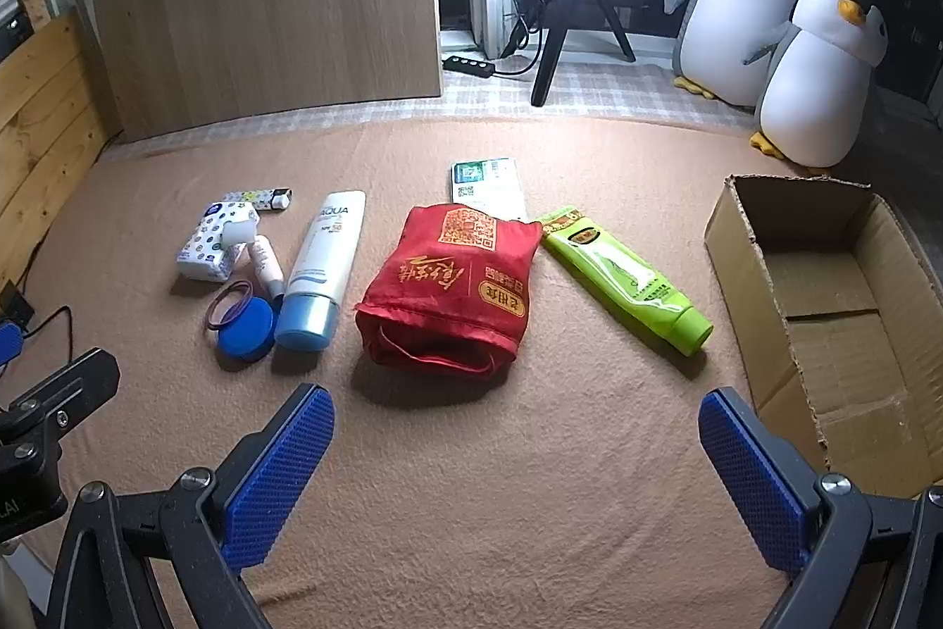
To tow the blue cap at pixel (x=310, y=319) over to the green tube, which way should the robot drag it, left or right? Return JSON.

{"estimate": "right"}

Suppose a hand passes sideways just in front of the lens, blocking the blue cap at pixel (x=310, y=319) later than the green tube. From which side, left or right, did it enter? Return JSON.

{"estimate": "right"}

